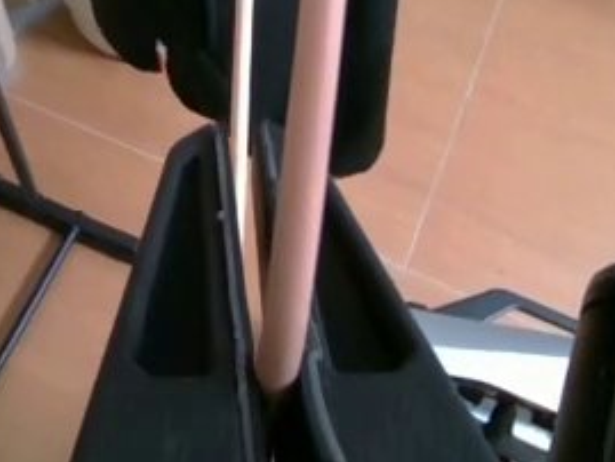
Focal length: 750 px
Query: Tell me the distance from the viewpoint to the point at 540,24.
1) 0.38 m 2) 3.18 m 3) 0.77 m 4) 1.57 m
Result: 4
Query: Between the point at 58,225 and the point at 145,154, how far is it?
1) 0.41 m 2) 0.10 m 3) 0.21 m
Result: 3
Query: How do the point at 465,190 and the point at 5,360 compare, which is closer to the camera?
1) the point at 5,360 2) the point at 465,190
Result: 1
